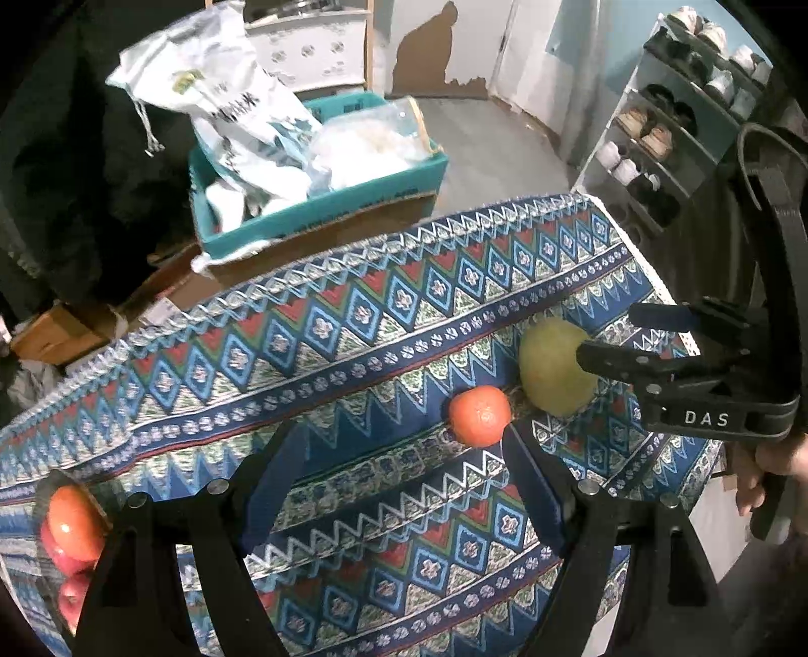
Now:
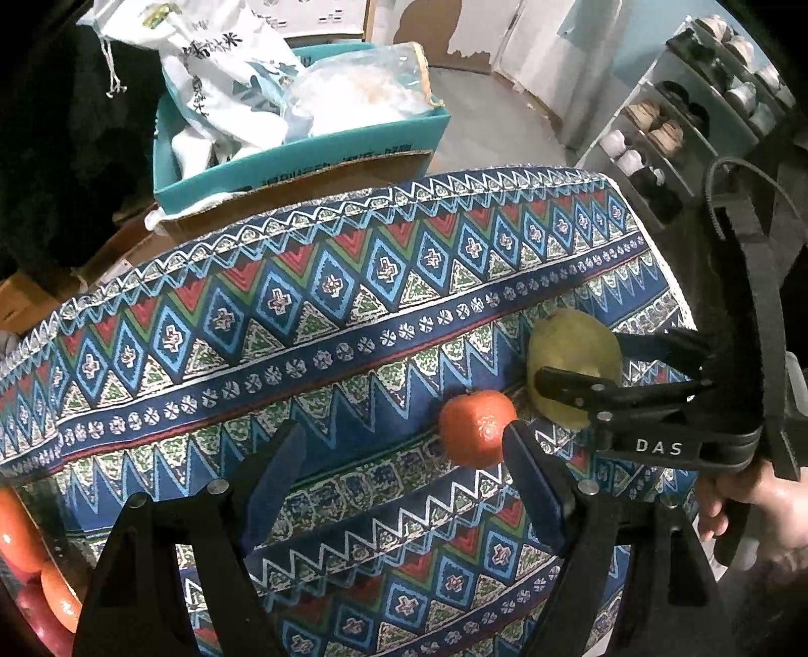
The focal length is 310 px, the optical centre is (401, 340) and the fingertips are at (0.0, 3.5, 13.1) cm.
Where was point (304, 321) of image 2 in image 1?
[342, 342]
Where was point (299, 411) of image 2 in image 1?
[342, 410]
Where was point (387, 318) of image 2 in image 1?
[405, 337]
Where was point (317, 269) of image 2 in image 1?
[350, 302]
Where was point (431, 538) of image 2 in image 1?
[448, 509]
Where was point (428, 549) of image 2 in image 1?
[446, 518]
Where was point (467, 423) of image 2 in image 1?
[471, 414]
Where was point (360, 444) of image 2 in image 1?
[390, 434]
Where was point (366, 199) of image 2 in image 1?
[383, 245]
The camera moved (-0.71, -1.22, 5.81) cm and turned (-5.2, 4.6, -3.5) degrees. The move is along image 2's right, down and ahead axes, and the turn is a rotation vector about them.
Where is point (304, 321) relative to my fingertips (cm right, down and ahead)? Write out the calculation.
In image 1: (342, 342)
Lens distortion: too large to triangulate
Depth by eye ≈ 17.8 cm
Right of the camera ≈ -5.8 cm
Down from the camera ≈ -1.1 cm
From the fingertips = (right, down, depth) − fingertips = (-5.8, -1.1, 17.8) − (0.0, 3.5, 13.1) = (-5.8, -4.6, 4.7) cm
Between the fingers? no
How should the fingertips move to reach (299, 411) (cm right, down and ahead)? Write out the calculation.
In image 1: (342, 410)
Lens distortion: too large to triangulate
Depth by eye ≈ 16.8 cm
Right of the camera ≈ -5.9 cm
Down from the camera ≈ 4.1 cm
From the fingertips = (right, down, depth) − fingertips = (-5.9, 4.1, 16.8) − (0.0, 3.5, 13.1) = (-5.9, 0.6, 3.7) cm
Between the fingers? no
